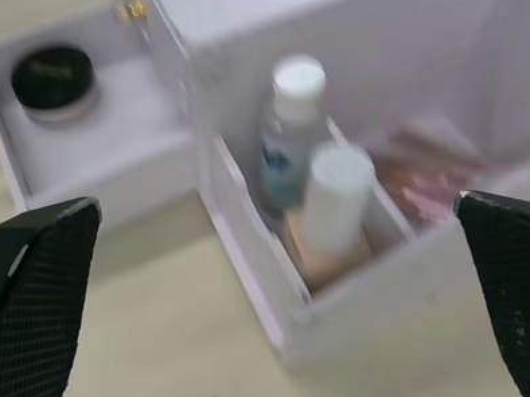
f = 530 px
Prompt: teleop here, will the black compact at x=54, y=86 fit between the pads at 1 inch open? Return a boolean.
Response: False

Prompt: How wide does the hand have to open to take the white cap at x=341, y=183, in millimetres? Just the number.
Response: 23

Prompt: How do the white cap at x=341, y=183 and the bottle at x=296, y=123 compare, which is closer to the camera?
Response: white cap

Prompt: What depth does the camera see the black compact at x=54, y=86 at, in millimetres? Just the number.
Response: 323

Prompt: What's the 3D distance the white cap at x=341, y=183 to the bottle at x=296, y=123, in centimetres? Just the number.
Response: 5

